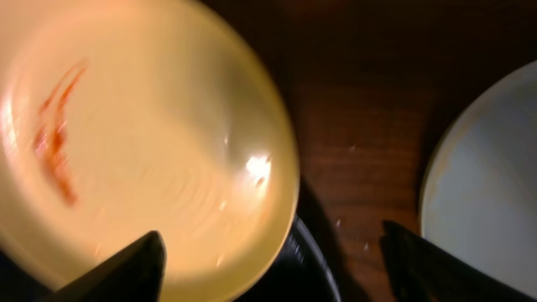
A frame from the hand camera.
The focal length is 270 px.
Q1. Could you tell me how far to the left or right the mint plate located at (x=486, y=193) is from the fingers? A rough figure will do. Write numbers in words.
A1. right by fourteen centimetres

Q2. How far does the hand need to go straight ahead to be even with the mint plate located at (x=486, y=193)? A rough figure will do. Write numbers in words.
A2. seven centimetres

